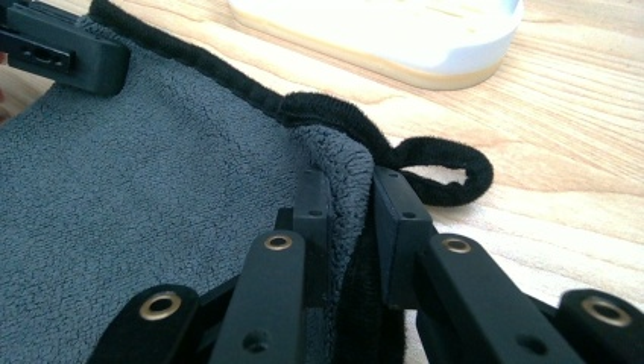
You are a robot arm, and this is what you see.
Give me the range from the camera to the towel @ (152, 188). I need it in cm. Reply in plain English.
In this image, the depth of the towel @ (152, 188) is roughly 12 cm.
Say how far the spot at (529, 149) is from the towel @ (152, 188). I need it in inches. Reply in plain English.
In the real scene, the spot at (529, 149) and the towel @ (152, 188) are separated by 6 in, point to point.
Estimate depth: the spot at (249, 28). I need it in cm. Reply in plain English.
The range from the camera to the spot at (249, 28) is 20 cm.
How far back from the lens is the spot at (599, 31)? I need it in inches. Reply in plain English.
Measured from the camera, the spot at (599, 31) is 7 in away.
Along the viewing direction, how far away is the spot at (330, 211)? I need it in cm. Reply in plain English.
The spot at (330, 211) is at a depth of 8 cm.
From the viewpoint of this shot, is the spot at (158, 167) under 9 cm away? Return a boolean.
false
